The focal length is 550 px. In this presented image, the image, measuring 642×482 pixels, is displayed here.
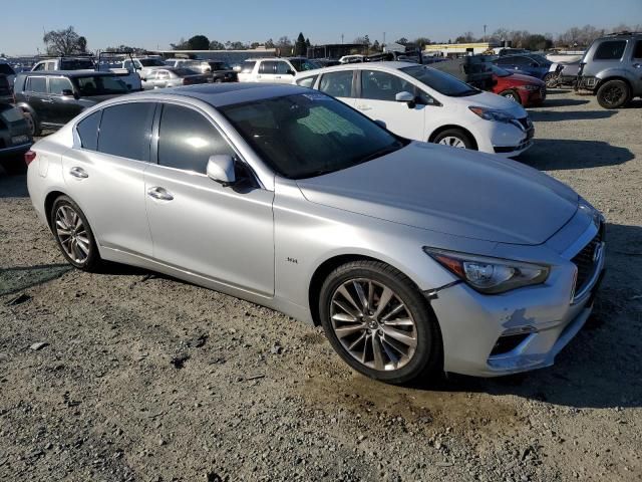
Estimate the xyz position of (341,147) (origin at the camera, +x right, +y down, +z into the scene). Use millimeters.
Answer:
(149, -681, 4016)

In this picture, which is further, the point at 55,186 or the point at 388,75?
the point at 388,75

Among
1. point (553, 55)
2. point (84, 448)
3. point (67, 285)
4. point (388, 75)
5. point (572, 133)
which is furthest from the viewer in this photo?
point (553, 55)

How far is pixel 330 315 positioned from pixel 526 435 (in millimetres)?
1217

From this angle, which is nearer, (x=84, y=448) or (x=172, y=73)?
(x=84, y=448)

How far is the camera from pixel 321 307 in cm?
330

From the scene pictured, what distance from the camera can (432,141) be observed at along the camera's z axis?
8617mm

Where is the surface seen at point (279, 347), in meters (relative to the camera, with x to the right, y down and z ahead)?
(-0.28, 0.71, 3.67)

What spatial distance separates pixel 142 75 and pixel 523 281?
26.0 m

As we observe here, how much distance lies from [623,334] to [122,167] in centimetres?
373

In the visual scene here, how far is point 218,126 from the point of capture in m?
3.78

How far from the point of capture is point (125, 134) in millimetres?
4414

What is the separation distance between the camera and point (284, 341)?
12.3ft

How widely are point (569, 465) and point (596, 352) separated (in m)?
1.05

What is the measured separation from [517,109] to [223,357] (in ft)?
22.2

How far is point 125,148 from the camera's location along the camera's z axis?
4359 millimetres

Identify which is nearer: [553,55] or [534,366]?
[534,366]

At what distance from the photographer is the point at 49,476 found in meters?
2.64

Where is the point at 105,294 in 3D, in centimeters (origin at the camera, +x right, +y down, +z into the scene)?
(-179, 45, 461)

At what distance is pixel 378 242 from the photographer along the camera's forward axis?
296cm

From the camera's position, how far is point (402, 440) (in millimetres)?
2766

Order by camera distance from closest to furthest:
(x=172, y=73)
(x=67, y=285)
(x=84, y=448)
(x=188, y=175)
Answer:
(x=84, y=448), (x=188, y=175), (x=67, y=285), (x=172, y=73)

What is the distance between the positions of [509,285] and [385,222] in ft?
2.35
